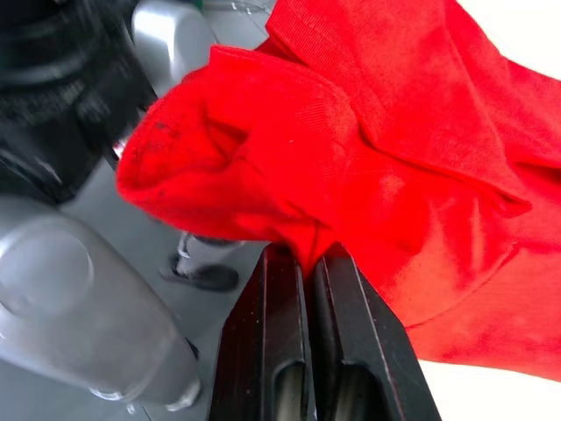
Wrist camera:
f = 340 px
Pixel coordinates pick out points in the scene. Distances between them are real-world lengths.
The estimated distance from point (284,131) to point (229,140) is two centimetres.
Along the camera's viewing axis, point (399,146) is eleven centimetres out.
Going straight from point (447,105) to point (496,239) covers five centimetres.
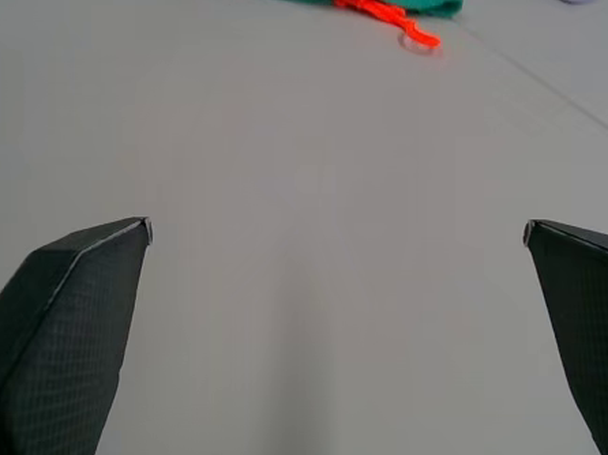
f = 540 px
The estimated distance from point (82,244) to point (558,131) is thirty-two centimetres.
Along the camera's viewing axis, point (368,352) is eighteen centimetres out.
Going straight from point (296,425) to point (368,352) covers four centimetres.
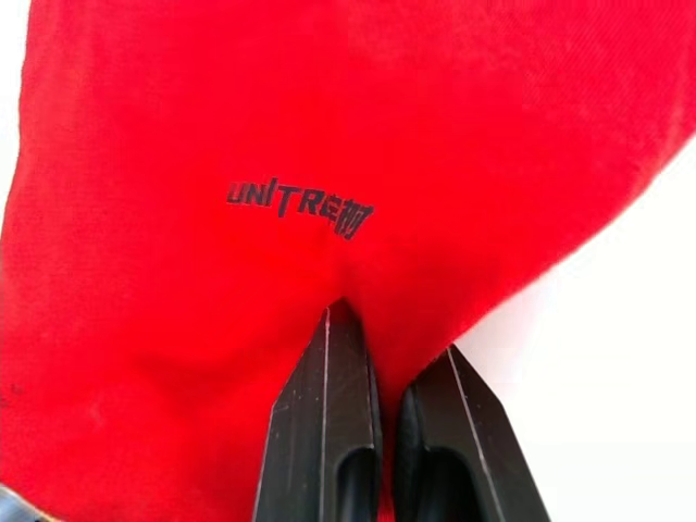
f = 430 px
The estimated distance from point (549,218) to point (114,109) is twelve centimetres.
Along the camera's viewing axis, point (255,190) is ten centimetres out.
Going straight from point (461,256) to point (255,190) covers six centimetres.
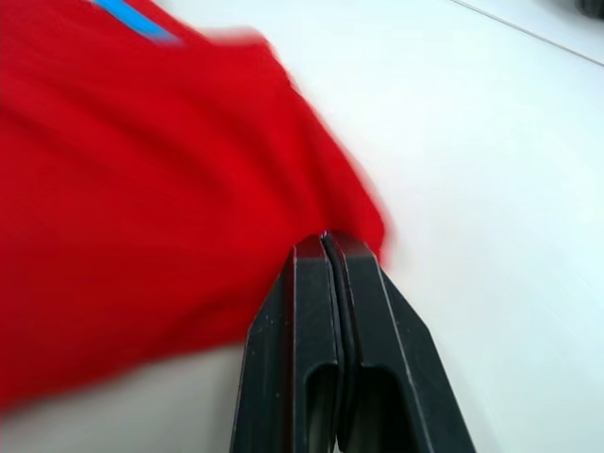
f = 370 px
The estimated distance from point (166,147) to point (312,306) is seven centimetres.
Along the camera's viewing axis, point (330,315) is six centimetres out.
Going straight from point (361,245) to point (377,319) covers three centimetres.
